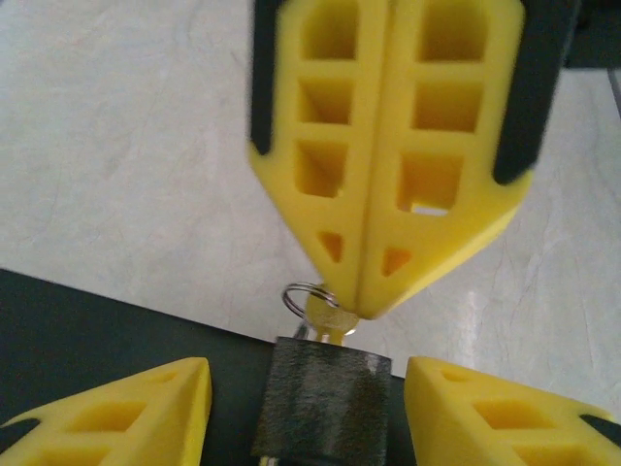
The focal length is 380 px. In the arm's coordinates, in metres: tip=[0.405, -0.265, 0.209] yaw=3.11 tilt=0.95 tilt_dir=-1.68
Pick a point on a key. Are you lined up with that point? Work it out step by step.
Key: pixel (325, 318)
Where the gripper would land, going straight down: (308, 378)
Error right in the image ≈ 0.005 m
Error up in the image ≈ 0.013 m
Image right, in the arm's axes = (cos(yaw), sin(yaw)) = (cos(3.11), sin(3.11)) = (-1.000, 0.032)
Image up, in the arm's axes = (-sin(yaw), cos(yaw)) = (-0.032, -1.000)
Move = error right × image right + error up × image up = 0.005 × (-1.000, 0.032) + 0.013 × (-0.032, -1.000) = (-0.005, -0.013) m
Target = tip + move = (0.405, -0.265) + (-0.005, -0.013) = (0.400, -0.278) m
Length of the move = √((-0.005)² + (-0.013)²) = 0.014 m
Lined up (within 0.02 m)? 0.014 < 0.02, so yes
